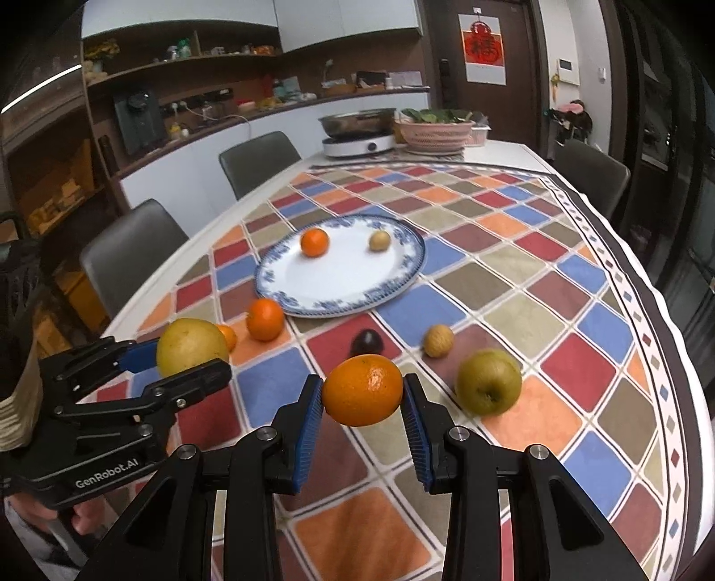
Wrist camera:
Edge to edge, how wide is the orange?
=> Maybe 0.032 m.
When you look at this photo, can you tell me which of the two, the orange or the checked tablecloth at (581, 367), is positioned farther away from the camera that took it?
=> Farther: the checked tablecloth
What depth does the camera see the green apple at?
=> 0.158 m from the camera.
